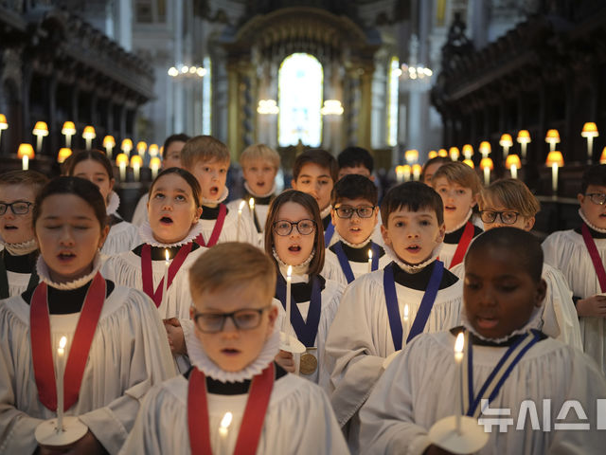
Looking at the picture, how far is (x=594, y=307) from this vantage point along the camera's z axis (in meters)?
4.09

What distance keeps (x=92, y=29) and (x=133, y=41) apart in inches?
382

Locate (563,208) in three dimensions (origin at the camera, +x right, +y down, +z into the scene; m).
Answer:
(3.24, -0.24, 8.04)

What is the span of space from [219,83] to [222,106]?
3.80 ft

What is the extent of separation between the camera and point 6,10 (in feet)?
36.0

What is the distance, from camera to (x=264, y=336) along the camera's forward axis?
6.88 feet

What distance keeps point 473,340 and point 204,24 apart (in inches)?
1178

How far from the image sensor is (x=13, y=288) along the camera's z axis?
3422mm

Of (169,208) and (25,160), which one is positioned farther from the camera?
(25,160)

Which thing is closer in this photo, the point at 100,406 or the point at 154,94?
the point at 100,406

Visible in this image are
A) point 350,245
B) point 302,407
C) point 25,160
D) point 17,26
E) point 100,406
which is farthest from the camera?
point 17,26

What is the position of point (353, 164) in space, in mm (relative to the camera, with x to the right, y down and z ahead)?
(504, -626, 6430)

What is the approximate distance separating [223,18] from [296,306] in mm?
29352

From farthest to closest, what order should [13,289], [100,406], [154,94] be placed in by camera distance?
[154,94]
[13,289]
[100,406]

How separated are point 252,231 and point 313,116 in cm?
2758

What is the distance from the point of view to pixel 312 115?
3238cm

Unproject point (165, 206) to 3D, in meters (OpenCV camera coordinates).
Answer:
(-0.80, -0.12, 3.74)

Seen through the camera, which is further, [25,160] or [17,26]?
[17,26]

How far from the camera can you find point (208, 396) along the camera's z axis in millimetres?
2093

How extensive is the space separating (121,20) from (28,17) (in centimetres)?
1065

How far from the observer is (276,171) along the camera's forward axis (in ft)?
21.0

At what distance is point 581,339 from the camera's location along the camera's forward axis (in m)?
4.27

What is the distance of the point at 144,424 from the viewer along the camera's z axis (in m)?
2.11
